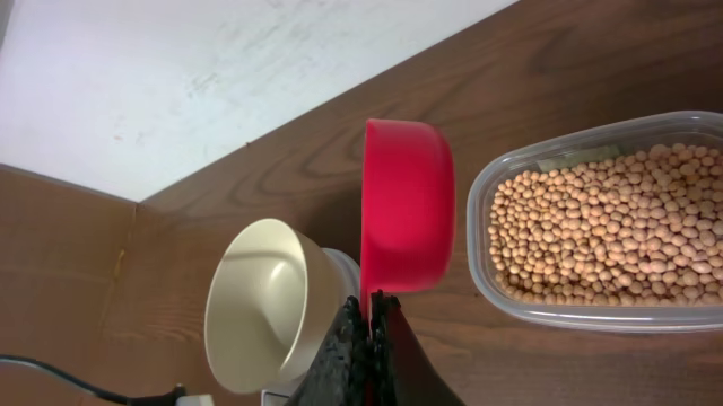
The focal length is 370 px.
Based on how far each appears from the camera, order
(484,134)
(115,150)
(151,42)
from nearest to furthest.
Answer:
1. (484,134)
2. (151,42)
3. (115,150)

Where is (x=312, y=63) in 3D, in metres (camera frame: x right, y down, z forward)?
(-0.061, -0.183, 0.488)

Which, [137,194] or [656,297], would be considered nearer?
[656,297]

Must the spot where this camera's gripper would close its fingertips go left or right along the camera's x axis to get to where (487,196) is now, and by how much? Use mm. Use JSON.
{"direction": "right", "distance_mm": 95}

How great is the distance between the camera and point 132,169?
815 mm

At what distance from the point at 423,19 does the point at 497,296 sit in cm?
32.1

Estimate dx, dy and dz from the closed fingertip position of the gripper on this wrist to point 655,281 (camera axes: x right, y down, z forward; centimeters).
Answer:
(16.7, 1.0, 10.9)

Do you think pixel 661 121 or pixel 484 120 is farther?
pixel 484 120

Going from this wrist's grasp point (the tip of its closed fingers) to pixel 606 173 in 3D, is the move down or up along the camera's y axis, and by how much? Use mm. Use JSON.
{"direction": "up", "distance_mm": 53}

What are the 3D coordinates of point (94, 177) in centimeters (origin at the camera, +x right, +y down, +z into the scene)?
(-63.3, -5.6, 87.2)

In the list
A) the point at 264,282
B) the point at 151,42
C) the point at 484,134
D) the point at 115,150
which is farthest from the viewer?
the point at 115,150

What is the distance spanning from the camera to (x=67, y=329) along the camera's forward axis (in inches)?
33.54

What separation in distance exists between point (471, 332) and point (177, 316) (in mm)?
561

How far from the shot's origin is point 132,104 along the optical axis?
1.938ft

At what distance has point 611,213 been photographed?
0.23 metres

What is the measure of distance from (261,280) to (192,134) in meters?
0.37

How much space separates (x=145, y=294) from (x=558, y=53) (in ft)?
2.83

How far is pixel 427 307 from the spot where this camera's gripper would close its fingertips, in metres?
0.27

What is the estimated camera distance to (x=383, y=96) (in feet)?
1.57

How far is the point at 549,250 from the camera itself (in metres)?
0.24

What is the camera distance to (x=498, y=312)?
0.990 ft

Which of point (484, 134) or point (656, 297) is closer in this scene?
point (656, 297)

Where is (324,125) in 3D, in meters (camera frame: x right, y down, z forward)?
(-0.049, -0.112, 0.545)

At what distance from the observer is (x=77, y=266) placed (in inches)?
34.97

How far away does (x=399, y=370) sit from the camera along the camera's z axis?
63 mm

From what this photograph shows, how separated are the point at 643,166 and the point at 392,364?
0.770ft

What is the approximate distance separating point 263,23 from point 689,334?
0.48m
